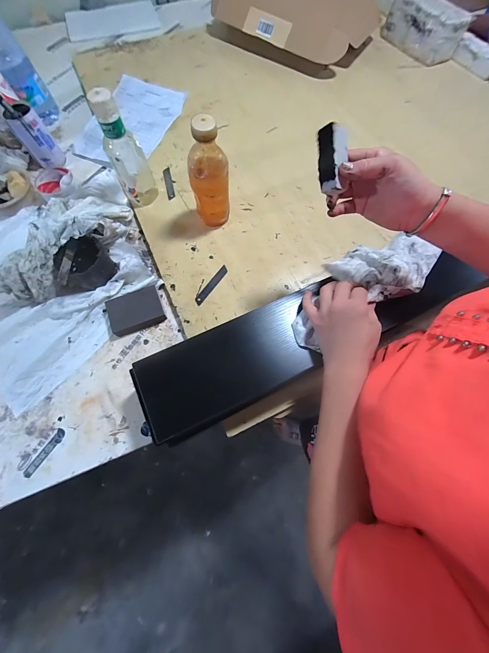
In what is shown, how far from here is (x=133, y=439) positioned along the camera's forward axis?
18.05 inches

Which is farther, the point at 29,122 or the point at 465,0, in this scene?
the point at 465,0

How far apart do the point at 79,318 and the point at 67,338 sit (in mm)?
45

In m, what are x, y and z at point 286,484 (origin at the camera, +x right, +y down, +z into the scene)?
(0.184, 0.682, 1.158)

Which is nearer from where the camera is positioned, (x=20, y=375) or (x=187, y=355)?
(x=187, y=355)

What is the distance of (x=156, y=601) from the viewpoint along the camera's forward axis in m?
1.052

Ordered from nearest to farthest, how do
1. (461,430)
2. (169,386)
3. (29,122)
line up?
(461,430), (169,386), (29,122)

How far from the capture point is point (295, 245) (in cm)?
57.1

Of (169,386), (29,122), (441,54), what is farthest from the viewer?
(441,54)

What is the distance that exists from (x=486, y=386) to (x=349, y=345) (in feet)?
0.502

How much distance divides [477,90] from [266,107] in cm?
61.1

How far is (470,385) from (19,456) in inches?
24.49

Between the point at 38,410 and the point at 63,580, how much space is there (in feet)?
3.682

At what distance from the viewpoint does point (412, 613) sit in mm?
164

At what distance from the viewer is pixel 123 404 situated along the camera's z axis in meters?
0.474

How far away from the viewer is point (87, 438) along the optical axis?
1.507 feet

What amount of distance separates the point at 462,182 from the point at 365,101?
0.374m

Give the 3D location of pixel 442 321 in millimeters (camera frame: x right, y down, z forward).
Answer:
(213, -6, 279)

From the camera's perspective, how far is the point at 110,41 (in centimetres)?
84.6

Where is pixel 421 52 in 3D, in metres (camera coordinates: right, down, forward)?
(0.524, -0.814, 0.758)

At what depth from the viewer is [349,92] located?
2.433ft

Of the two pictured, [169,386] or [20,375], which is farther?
[20,375]

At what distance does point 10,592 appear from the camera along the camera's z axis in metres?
1.103
